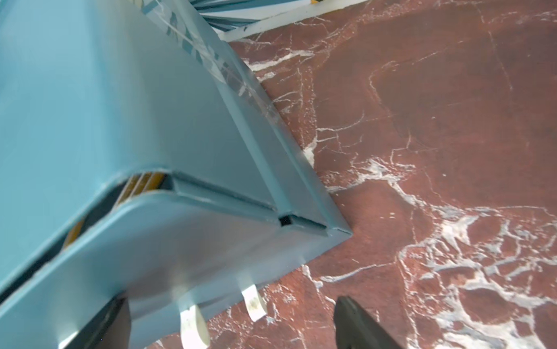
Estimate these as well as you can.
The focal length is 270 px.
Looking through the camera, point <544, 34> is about 0.231 m away.
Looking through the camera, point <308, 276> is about 0.259 m away.
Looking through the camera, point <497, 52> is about 0.240 m away.
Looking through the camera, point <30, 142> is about 0.081 m away.
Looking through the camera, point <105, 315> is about 0.077 m away.
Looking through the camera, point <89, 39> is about 0.073 m away.
